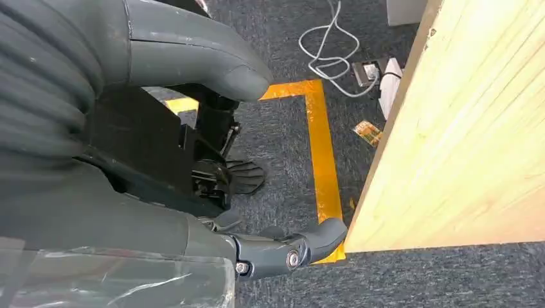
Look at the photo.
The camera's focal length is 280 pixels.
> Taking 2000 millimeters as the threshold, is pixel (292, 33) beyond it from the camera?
no
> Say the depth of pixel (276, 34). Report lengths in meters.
I'd estimate 1.139 meters.
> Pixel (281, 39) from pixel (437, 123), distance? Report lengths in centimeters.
The distance is about 99.4 centimeters.
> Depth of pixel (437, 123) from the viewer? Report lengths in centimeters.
Depth: 24.4 centimeters.
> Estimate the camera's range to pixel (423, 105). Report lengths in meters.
Looks like 0.224 meters.
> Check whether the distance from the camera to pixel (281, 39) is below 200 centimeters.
yes
